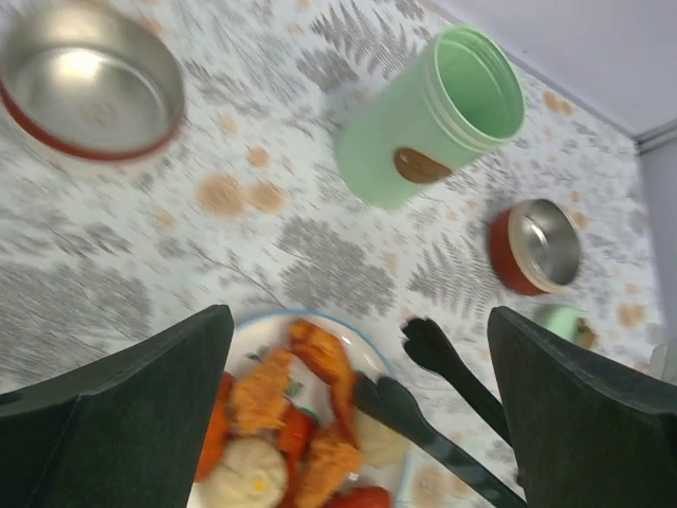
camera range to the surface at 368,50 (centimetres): 53.3
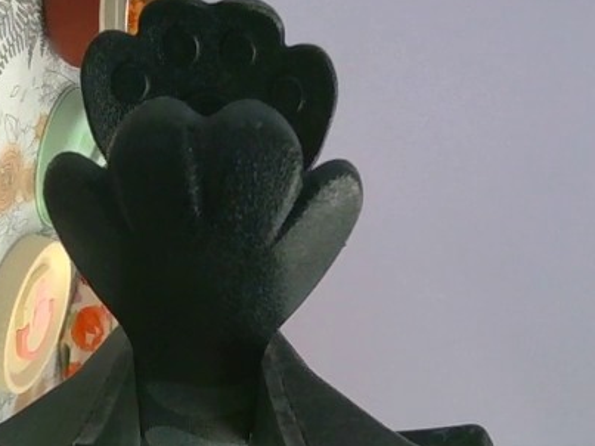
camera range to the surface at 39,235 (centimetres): 45.9
